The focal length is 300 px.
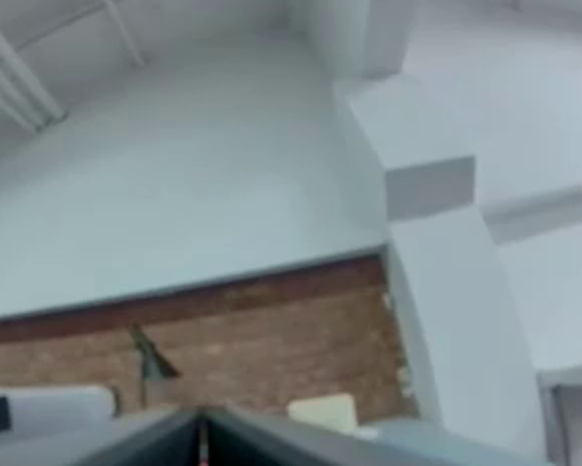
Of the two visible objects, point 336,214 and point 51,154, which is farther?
point 51,154

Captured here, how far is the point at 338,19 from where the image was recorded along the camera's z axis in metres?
1.31

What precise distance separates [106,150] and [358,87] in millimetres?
1323

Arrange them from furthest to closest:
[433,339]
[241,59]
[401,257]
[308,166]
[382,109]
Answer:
[241,59], [308,166], [382,109], [401,257], [433,339]

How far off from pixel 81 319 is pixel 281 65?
1773 mm

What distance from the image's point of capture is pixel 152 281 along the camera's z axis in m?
1.15

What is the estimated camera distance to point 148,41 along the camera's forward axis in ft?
5.55

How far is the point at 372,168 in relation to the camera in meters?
1.21

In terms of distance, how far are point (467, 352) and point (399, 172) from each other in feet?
2.19

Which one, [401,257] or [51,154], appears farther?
[51,154]

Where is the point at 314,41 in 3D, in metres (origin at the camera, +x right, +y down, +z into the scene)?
(0.184, -1.132, 1.703)

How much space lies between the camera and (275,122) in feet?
4.91

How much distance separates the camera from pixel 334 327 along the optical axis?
4.010 ft

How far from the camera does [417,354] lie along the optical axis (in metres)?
1.09

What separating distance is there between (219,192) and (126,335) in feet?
2.58

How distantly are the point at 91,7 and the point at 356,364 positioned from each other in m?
2.38

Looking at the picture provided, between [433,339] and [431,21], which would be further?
[431,21]

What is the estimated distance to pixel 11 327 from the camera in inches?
44.79

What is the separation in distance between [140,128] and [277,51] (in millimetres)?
956

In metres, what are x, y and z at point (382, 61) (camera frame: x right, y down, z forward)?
(0.434, -0.753, 1.300)

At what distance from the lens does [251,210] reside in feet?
4.23

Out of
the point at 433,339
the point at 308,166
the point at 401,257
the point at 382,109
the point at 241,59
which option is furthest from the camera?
the point at 241,59

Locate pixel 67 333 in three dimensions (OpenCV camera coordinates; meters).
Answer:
(-1.063, 0.495, 1.154)
